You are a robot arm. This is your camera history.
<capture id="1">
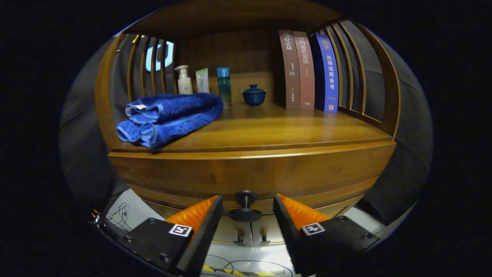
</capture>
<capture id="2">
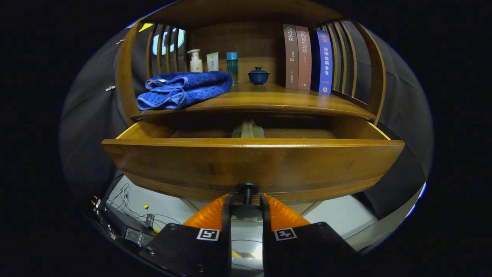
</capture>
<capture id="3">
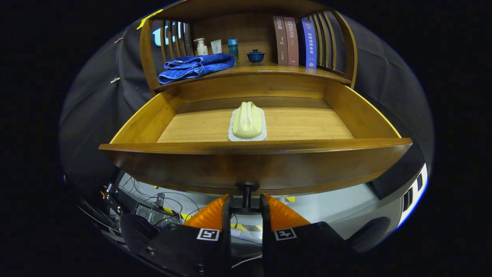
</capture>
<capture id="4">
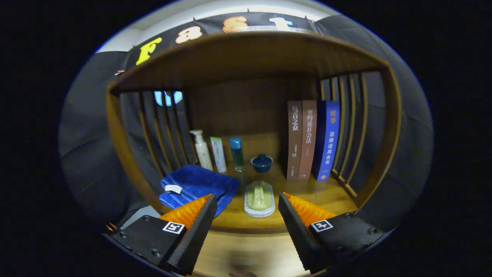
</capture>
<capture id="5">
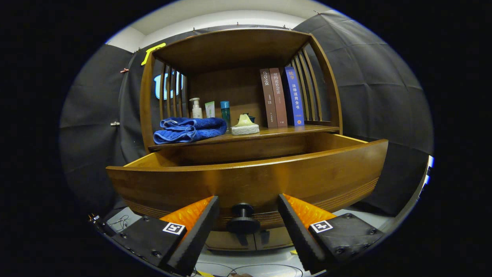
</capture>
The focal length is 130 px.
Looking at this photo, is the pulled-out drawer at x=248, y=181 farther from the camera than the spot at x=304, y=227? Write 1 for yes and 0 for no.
1
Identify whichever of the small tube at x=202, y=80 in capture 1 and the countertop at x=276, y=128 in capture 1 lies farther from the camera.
The small tube
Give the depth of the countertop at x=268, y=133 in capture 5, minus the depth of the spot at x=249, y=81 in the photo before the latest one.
-15.0 centimetres
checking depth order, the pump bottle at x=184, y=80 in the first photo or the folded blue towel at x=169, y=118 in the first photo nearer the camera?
The folded blue towel
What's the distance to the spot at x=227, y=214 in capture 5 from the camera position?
14.4 centimetres
